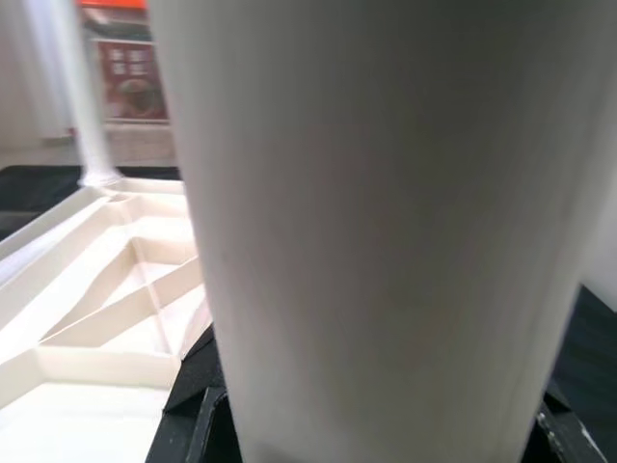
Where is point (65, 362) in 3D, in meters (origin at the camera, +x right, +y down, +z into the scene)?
(-0.167, 0.092, 0.264)

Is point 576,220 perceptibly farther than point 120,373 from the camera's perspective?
No

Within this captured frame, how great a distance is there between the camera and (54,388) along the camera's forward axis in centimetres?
25.3

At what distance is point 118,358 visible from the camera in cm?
26.5

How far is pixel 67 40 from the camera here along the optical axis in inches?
17.44

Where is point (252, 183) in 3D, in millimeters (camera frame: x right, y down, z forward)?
(-7, -5, 48)

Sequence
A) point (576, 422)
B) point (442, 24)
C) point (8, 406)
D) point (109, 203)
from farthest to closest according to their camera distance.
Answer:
point (109, 203) > point (8, 406) > point (576, 422) > point (442, 24)

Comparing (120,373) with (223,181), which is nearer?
(223,181)

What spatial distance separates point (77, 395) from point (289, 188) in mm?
279

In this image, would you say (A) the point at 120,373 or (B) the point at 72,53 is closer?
(A) the point at 120,373

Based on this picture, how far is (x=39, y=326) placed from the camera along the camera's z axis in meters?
0.303

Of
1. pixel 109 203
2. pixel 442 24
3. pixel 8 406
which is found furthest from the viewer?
pixel 109 203

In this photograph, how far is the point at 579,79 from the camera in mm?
40

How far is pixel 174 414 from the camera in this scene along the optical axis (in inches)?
2.56

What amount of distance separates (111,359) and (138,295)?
5.9cm

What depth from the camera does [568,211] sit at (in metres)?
0.046

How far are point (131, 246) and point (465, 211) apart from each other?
1.244 feet

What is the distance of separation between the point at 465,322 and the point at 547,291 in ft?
0.038

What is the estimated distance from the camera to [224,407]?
6.7 centimetres

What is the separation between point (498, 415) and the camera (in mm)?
58

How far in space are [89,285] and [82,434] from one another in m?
0.139

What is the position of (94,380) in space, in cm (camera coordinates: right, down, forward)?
(-14.4, 10.3, 25.8)

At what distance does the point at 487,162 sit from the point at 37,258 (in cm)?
41.5
